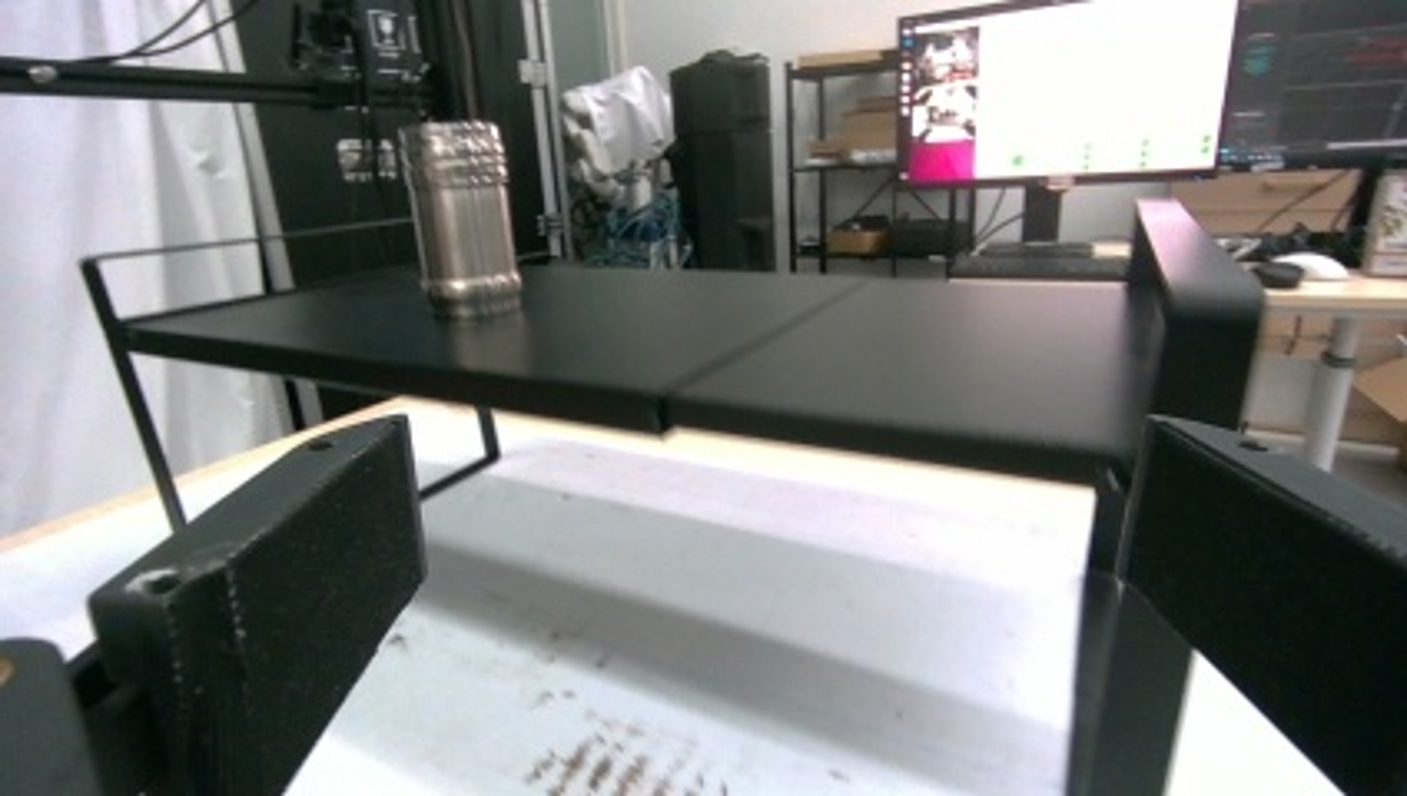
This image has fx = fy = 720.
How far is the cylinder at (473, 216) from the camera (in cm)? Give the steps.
Actual size ≈ 3.8 cm
Edges: (416, 225), (508, 212)
Size in pixels = √((508 − 416)² + (225 − 212)²) = 93 px
Distance from the camera = focal length × actual size / size in pixels = 720 × 3.8 / 93 = 29.4 cm
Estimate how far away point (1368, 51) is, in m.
1.221
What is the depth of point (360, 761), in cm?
26.9
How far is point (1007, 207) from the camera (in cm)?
286.2
